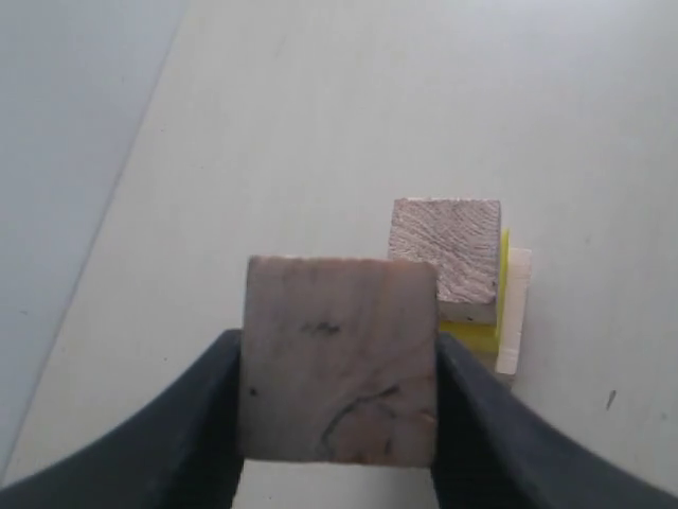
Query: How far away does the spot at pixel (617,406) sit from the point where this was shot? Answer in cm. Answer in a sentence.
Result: The estimated depth of the spot at pixel (617,406) from the camera is 36.0 cm.
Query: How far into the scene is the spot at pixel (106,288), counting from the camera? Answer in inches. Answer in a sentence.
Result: In this image, the depth of the spot at pixel (106,288) is roughly 20.1 in.
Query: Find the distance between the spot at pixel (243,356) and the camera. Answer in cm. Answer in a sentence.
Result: The spot at pixel (243,356) lies at roughly 10.1 cm from the camera.
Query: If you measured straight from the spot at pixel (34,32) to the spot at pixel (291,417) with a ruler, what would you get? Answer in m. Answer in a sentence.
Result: The Euclidean distance from the spot at pixel (34,32) to the spot at pixel (291,417) measures 0.473 m.
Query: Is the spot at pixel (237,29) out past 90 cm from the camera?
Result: no
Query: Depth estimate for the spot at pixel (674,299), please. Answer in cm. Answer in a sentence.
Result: Relative to the camera, the spot at pixel (674,299) sits at a depth of 37.2 cm.
